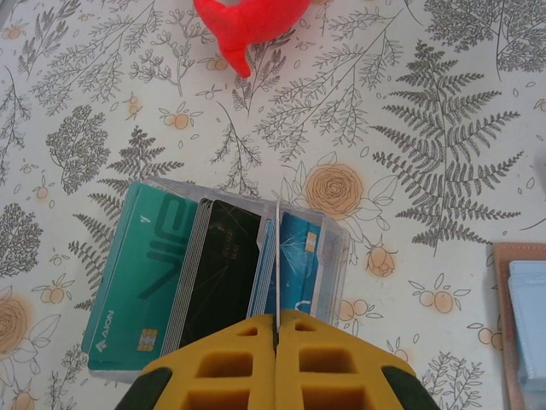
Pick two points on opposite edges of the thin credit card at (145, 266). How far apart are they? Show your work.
True size ≈ 8.7 cm
Edges: (121, 365), (164, 192)
Apparent size = √((164 - 121)² + (365 - 192)²) = 178 px
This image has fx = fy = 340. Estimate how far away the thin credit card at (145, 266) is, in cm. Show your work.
Depth = focal length · true size / apparent size = 340 · 8.7 / 178 = 16.6 cm
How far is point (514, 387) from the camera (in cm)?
18.9
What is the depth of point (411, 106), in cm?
24.4
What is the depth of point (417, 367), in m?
0.201
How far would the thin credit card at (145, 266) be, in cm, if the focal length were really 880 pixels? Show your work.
Depth = focal length · true size / apparent size = 880 · 8.7 / 178 = 43.0 cm
